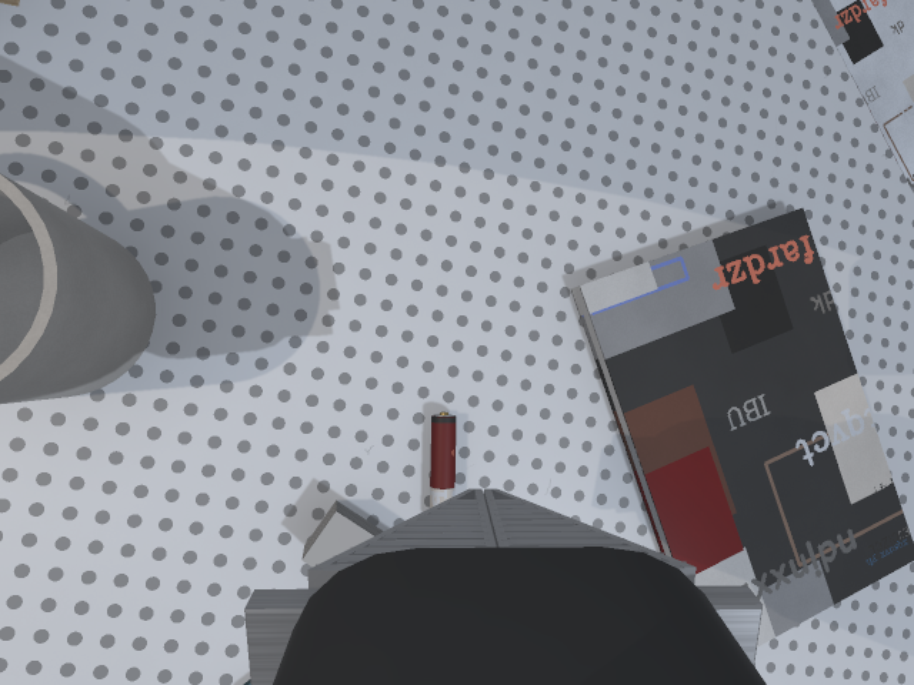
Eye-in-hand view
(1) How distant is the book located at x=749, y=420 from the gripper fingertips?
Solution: 6.7 in
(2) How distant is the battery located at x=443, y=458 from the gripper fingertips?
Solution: 3.1 in
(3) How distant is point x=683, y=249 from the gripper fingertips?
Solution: 7.0 in
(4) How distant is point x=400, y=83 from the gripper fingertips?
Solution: 7.2 in
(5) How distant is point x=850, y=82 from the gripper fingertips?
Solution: 12.0 in
